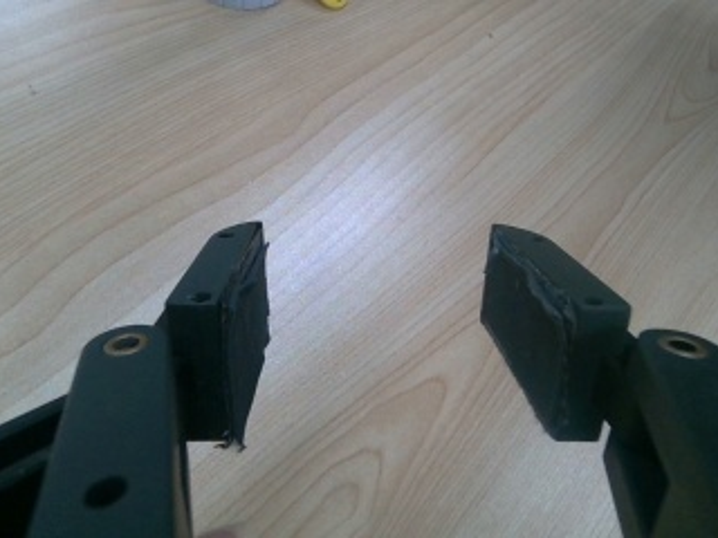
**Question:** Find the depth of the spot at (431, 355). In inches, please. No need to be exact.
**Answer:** 7 in

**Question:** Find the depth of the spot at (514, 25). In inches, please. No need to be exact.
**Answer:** 12 in

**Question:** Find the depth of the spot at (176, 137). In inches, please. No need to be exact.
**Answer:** 8 in

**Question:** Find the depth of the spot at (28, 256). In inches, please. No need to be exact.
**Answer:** 7 in

